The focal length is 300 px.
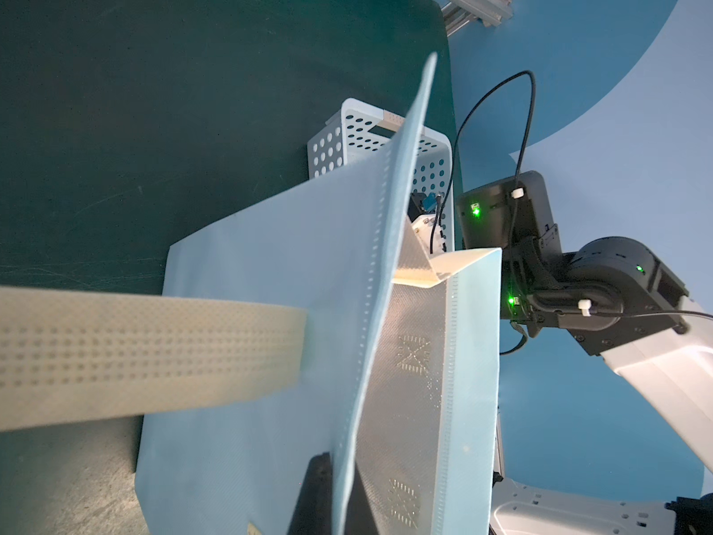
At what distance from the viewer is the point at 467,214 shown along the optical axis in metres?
0.285

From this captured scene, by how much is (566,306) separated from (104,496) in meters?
0.422

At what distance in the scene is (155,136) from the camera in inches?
10.59

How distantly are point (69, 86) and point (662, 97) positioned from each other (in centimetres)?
70.9

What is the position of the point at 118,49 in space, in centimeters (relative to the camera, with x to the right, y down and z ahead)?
(-20.3, -17.3, 25.2)

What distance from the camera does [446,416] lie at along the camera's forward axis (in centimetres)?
20.3

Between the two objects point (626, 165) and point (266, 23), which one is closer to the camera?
point (266, 23)

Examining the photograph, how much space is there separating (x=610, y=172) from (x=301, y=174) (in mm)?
498

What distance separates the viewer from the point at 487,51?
60.3 cm

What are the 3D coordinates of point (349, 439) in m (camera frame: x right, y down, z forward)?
(-0.002, 0.042, 0.076)

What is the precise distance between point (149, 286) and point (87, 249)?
0.173 feet

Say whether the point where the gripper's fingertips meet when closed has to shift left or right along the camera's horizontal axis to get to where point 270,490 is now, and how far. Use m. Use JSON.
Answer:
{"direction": "left", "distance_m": 0.024}

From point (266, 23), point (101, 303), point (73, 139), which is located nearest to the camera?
point (101, 303)

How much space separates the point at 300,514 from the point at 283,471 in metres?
0.034

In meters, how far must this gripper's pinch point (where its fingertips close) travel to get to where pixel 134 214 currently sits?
0.272

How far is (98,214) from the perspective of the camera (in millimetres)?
240

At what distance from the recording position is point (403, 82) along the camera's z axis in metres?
0.503

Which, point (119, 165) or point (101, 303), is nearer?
point (101, 303)

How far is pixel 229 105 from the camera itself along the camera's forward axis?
31.4 cm

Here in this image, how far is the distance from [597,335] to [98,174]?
1.439 ft

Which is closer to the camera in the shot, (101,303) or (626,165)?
(101,303)

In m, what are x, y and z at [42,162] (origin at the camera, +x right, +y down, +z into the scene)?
(-0.241, -0.075, 0.218)

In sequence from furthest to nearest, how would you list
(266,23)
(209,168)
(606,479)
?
(606,479), (266,23), (209,168)

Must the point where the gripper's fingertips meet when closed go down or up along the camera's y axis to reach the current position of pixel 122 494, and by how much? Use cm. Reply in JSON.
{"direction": "down", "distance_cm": 13.6}

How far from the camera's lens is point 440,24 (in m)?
0.576

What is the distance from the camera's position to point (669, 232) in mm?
482

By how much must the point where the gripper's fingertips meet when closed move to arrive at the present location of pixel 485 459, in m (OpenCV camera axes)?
(0.097, 0.073, 0.120)
